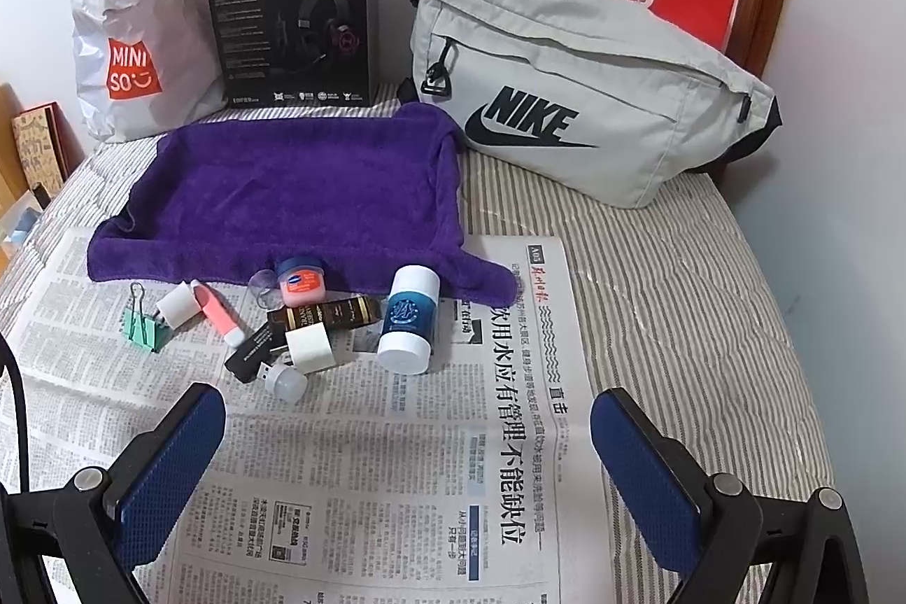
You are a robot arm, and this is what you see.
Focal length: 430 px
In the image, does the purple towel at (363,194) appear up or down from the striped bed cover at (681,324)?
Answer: Up.
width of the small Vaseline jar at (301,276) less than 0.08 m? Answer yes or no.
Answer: Yes.
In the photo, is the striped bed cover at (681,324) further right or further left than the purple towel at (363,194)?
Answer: Right.
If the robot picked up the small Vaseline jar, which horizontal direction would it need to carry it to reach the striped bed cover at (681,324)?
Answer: Right.
